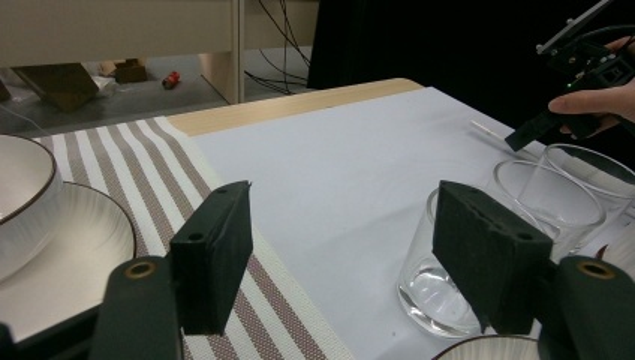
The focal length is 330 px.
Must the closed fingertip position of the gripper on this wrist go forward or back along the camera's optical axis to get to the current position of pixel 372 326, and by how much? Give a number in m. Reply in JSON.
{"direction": "forward", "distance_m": 0.111}

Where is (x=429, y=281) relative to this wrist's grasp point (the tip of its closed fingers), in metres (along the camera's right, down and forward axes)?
(0.065, 0.059, 0.101)

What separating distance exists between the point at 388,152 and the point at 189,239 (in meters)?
0.361

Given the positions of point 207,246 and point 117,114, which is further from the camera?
point 117,114

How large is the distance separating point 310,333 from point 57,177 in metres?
0.191

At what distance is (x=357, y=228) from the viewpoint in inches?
11.64

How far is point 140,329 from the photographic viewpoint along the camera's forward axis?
5.0 cm

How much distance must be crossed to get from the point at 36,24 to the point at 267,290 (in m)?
1.506

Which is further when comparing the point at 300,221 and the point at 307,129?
the point at 307,129

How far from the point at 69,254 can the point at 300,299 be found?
172 mm

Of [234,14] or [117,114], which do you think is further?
[117,114]

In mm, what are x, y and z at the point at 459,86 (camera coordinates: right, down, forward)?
(569, -376, 1290)

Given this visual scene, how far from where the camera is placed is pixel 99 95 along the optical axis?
1780 millimetres

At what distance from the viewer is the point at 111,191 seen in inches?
11.49

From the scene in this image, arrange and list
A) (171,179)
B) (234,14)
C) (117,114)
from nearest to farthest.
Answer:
(171,179), (234,14), (117,114)

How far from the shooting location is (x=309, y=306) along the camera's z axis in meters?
0.230

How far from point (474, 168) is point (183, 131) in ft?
1.223

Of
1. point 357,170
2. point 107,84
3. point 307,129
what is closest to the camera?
point 357,170

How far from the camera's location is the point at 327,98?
1.842ft

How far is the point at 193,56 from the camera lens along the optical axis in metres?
2.421

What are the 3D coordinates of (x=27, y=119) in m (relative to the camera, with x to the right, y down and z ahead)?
(-1.367, -0.290, 1.525)

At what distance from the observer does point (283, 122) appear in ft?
1.423

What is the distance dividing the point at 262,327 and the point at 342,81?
159.1 centimetres

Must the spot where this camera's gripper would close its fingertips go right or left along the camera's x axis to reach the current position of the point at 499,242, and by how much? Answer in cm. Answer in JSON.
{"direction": "right", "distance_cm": 3.1}

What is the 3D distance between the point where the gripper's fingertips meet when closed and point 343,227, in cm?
18.6

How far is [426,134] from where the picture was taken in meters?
0.458

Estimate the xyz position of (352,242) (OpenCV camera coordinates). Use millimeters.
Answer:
(31, 53, 282)
